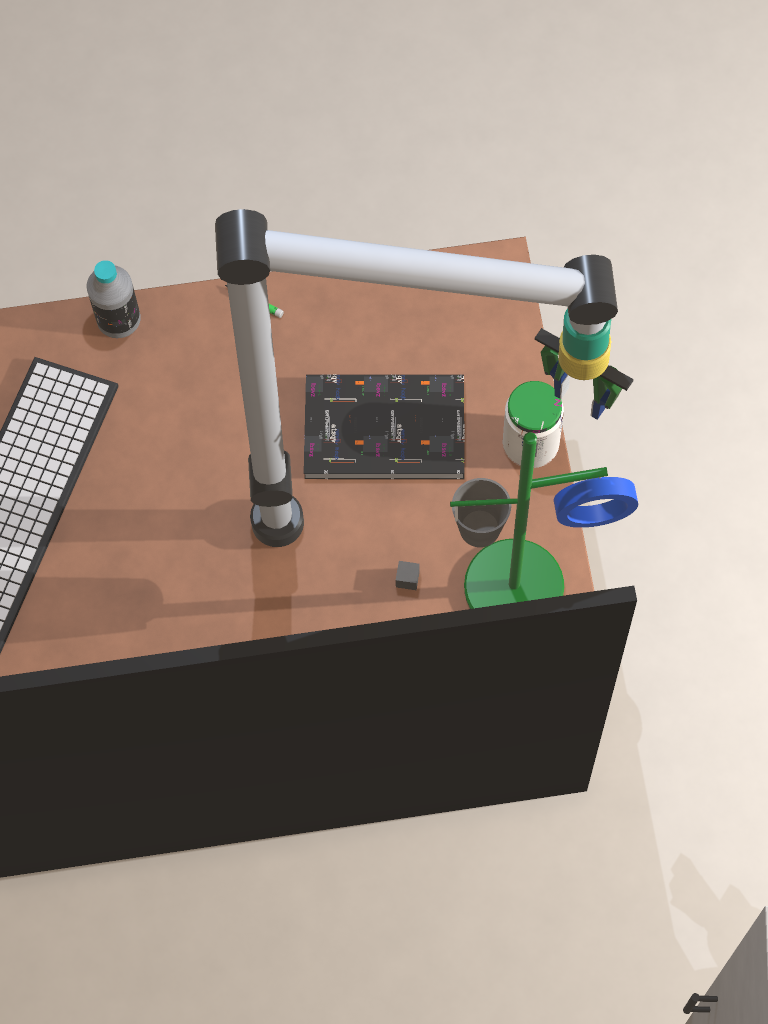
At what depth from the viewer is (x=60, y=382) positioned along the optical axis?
315.7 cm

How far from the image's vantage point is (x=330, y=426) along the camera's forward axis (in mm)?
3116

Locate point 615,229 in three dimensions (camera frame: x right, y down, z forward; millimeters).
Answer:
(416, -508, 3957)

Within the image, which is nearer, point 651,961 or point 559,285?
point 559,285

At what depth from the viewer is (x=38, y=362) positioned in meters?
3.170

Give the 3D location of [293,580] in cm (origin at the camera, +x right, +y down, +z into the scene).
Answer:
(-12.6, 9.5, 305.2)

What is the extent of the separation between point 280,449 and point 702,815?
112.8 cm

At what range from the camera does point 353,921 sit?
349.4 cm

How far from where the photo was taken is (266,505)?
9.646 ft

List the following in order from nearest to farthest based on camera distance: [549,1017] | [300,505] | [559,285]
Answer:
1. [559,285]
2. [300,505]
3. [549,1017]

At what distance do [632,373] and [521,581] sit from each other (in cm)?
91.8

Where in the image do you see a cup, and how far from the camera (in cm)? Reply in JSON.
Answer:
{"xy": [481, 517], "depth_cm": 286.5}

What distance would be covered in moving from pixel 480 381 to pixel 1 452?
689mm

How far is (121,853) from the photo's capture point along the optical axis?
11.484 ft

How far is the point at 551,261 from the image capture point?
3.934 metres

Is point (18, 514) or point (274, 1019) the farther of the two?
point (274, 1019)

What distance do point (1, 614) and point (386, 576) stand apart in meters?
0.532

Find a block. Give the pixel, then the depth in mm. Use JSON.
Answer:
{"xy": [407, 575], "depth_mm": 3021}

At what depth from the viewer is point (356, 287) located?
10.572 ft
